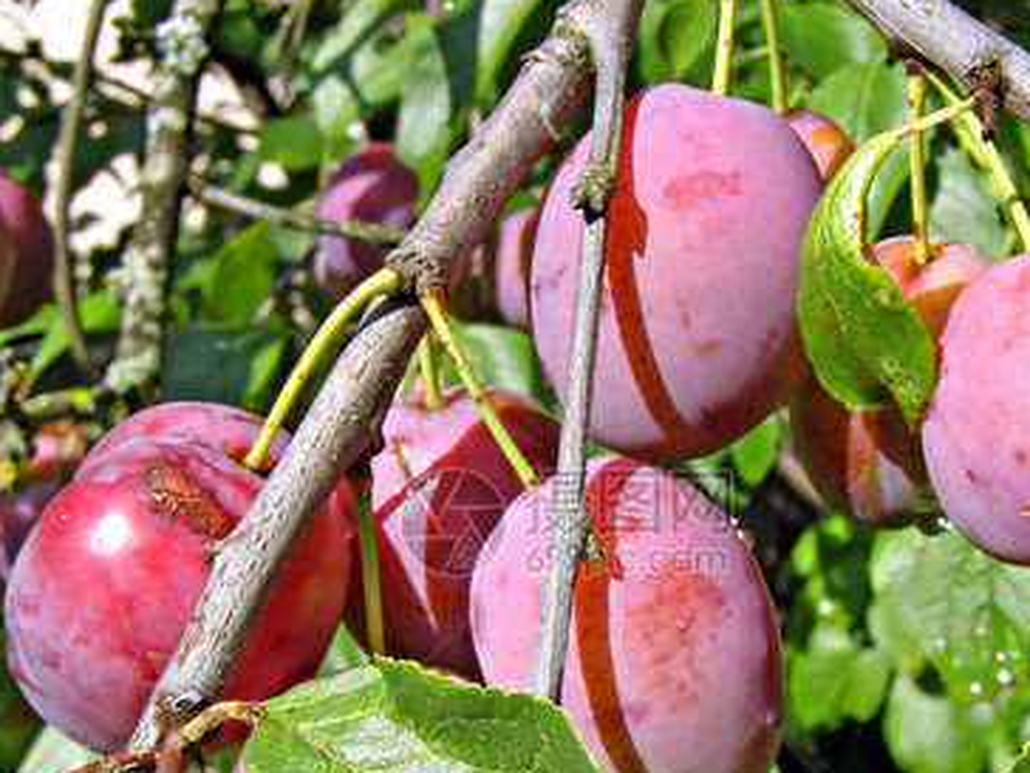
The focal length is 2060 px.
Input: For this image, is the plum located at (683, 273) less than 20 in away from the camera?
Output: Yes
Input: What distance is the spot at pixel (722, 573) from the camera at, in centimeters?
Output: 26.4 cm
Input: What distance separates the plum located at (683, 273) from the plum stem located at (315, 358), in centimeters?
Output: 4.9 cm
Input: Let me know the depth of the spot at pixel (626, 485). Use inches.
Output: 10.5 in
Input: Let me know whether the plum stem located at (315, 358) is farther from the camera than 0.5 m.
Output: No
